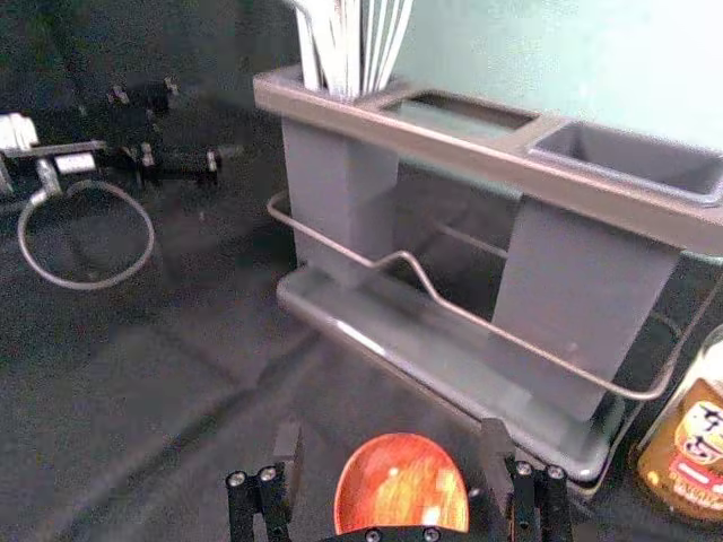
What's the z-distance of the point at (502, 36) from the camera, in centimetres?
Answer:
~68.6 cm
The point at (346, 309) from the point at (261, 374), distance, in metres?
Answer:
~0.073 m
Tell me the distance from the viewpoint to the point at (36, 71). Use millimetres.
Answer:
~609 mm
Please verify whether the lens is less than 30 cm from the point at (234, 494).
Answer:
yep
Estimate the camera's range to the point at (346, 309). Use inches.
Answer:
~12.5 in
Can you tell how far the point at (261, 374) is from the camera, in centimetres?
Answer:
~28.8 cm
